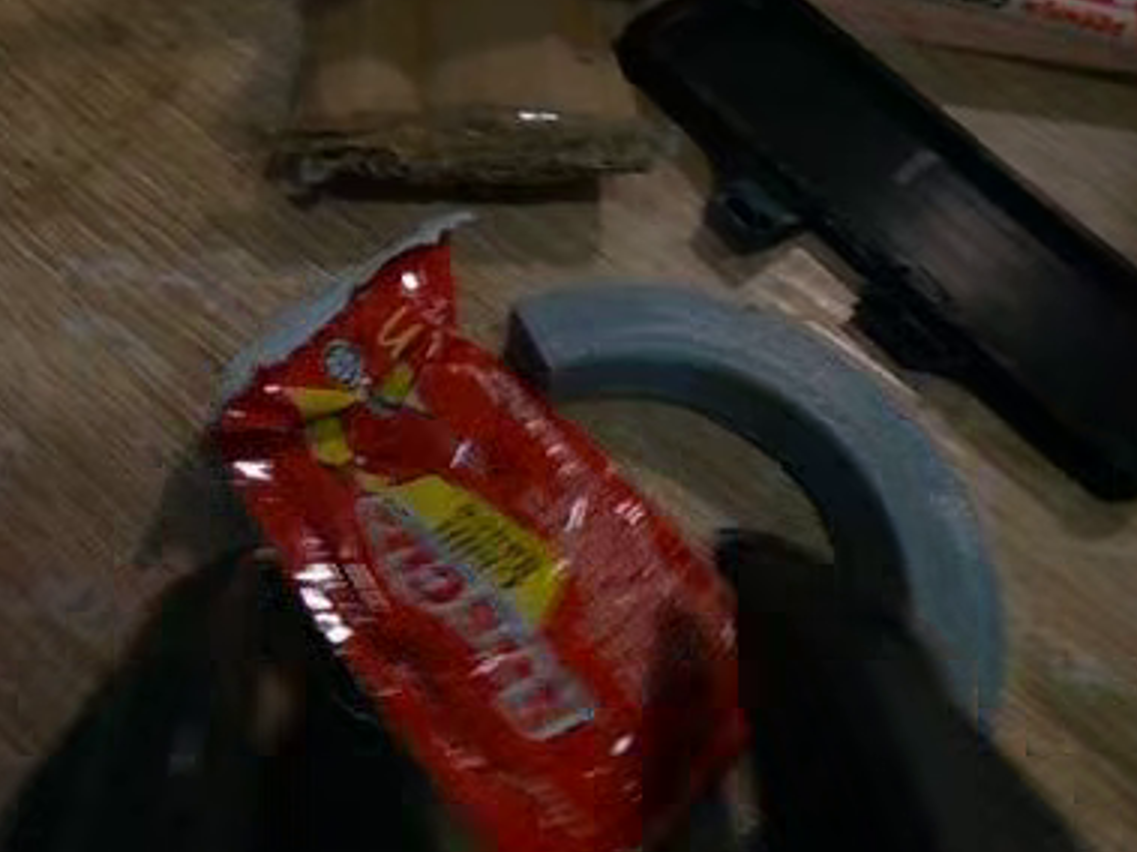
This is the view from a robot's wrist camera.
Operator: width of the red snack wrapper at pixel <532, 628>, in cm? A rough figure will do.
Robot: 3 centimetres
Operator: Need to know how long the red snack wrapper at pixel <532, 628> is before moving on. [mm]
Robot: 56 millimetres
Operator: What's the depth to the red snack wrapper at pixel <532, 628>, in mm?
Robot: 107 millimetres
